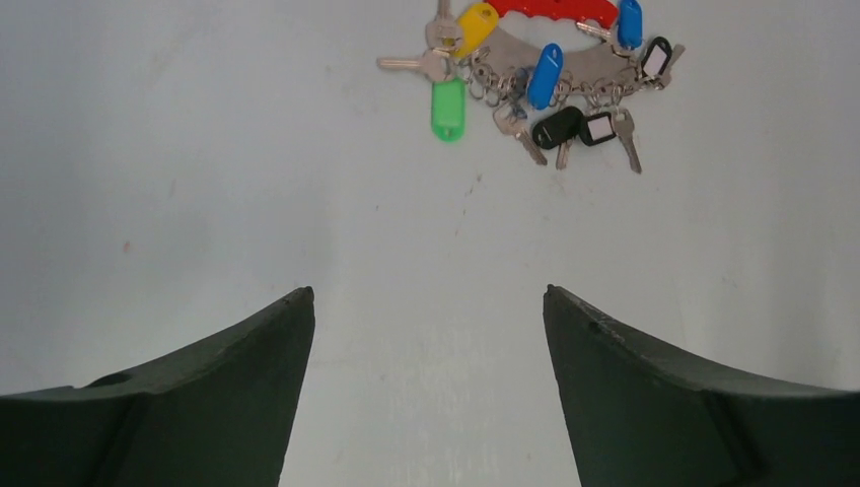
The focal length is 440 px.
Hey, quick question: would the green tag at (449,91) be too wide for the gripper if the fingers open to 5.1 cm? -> No.
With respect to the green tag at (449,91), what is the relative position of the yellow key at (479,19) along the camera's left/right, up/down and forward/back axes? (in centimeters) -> Right 2.1 cm, up 5.3 cm, forward 0.6 cm.
